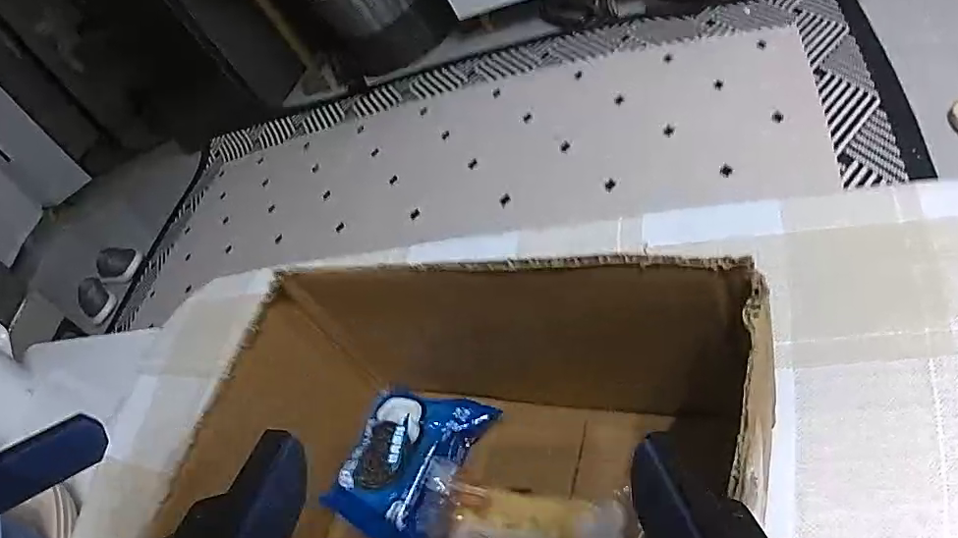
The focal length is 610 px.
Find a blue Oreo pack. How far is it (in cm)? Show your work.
Pixel: (412, 457)
Edges: (364, 534), (446, 396)
Size in the image = √((446 - 364)² + (534 - 396)²) = 161 px
True size ≈ 7.8 cm
Distance from the camera = focal length · true size / size in the image = 610 · 7.8 / 161 = 29.6 cm
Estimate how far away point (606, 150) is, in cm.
114.2
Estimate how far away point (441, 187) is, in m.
1.316
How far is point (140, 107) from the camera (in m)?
2.123
